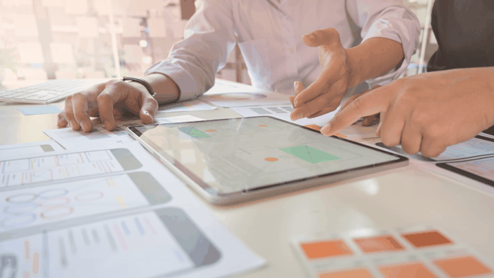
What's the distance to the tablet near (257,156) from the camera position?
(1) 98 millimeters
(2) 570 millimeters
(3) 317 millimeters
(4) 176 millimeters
3

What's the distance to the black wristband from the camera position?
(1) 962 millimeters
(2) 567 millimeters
2

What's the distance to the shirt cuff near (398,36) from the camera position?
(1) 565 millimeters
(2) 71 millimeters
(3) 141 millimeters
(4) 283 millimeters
1

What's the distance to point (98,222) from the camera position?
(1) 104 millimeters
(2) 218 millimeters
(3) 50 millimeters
2

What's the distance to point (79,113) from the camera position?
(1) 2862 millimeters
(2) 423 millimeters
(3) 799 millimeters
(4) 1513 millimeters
2

